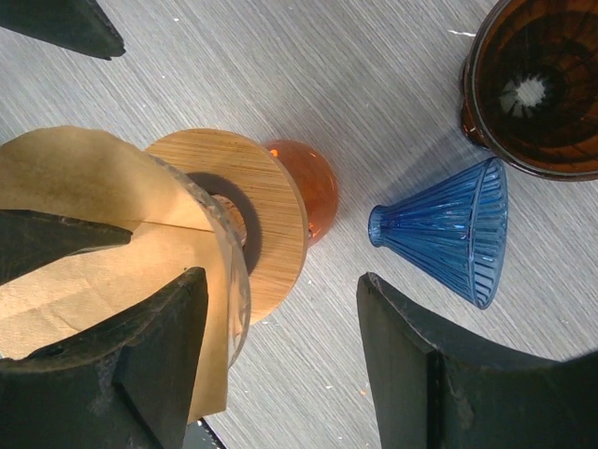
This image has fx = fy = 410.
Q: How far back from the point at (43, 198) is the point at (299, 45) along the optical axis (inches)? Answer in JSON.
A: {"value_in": 6.8}
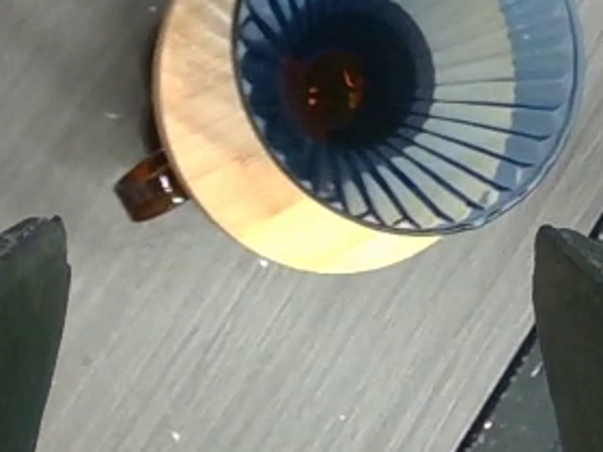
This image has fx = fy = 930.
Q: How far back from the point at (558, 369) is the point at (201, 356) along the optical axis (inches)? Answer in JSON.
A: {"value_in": 9.9}
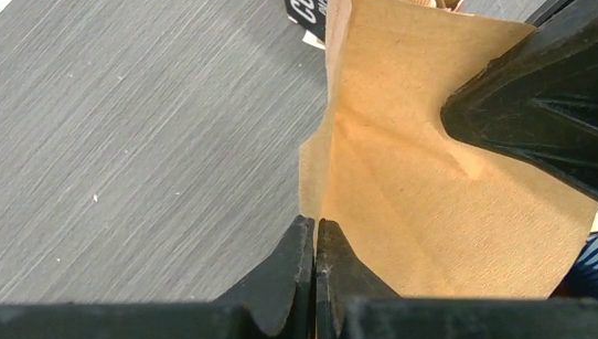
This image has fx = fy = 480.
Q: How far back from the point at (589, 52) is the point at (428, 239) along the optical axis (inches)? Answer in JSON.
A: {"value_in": 2.7}
